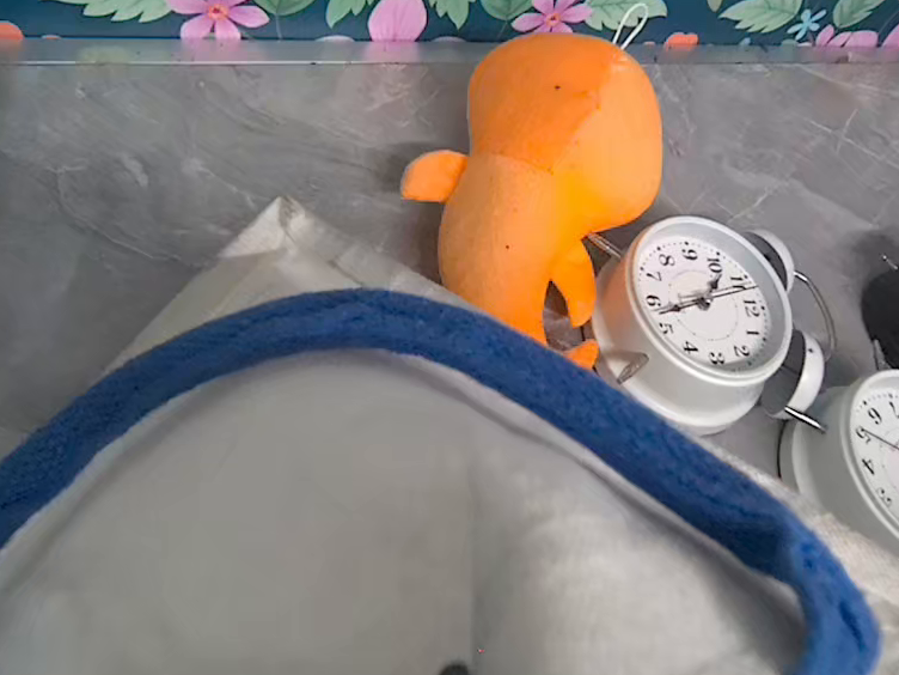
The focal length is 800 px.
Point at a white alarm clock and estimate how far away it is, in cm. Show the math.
Location: (699, 335)
Opposite edges: (674, 217), (728, 425)
Apparent size = sqrt((728 - 674)^2 + (425 - 217)^2) = 215 px
Actual size ≈ 11.7 cm
Depth = focal length * actual size / apparent size = 800 * 11.7 / 215 = 43.5 cm
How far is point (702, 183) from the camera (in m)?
0.580
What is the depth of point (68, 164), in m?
0.439
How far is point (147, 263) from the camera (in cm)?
42.0
